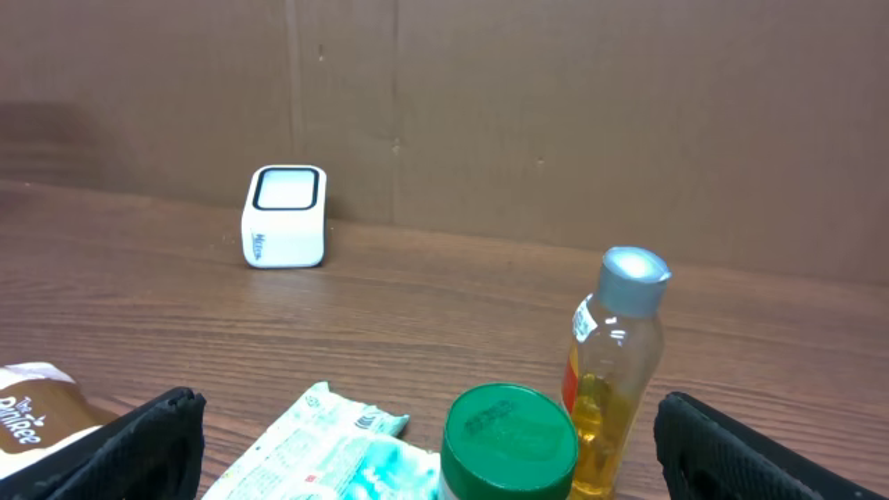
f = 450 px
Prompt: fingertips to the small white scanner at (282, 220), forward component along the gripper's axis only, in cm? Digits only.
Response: 39.5

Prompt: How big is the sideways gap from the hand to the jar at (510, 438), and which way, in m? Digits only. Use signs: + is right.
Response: 0.032

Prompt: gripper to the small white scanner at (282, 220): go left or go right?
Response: left

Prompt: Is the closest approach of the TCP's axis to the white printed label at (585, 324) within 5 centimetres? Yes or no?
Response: No.

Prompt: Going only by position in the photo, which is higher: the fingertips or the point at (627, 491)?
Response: The fingertips.

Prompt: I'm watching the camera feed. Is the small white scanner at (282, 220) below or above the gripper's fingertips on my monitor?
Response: Above.

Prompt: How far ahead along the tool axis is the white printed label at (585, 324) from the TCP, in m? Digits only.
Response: 0.121

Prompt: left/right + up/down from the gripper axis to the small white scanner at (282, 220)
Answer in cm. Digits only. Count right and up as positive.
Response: [-17.8, -10.8]

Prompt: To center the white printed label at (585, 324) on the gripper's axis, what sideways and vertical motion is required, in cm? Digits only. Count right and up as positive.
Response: [7.3, -5.9]

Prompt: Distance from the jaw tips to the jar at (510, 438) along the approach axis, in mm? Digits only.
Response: 82

